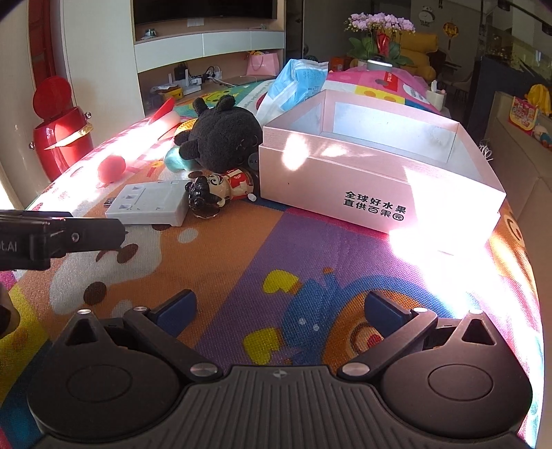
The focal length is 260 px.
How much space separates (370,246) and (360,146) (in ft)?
0.248

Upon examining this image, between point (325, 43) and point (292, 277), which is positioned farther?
point (325, 43)

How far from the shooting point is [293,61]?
24.2 cm

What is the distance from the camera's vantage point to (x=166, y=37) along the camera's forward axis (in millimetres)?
1190

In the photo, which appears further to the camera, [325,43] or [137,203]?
[325,43]

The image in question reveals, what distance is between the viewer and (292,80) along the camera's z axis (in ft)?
0.837

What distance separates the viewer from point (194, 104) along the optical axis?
0.240 meters

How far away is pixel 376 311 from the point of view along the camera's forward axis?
0.119 metres

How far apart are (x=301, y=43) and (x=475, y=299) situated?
3175 millimetres

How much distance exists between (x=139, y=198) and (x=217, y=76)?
7.765ft

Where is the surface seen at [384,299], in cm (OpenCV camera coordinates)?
(5.0, 3.2, 11.4)

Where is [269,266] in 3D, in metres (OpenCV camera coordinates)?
(-0.007, 0.023, 0.176)

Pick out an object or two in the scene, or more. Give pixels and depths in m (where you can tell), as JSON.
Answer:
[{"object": "blue packet", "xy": [297, 86], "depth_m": 0.256}, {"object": "charger block", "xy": [152, 204], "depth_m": 0.200}, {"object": "pink box", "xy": [379, 162], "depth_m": 0.166}, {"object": "red ball", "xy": [110, 167], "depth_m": 0.252}, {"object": "red bin", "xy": [62, 134]}]

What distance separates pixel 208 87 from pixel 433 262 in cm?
223.0

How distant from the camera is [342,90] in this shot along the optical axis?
431mm

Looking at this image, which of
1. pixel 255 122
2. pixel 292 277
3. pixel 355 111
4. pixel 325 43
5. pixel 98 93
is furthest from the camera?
pixel 325 43

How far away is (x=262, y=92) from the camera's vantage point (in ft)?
1.493

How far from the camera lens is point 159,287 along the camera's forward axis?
0.526 feet
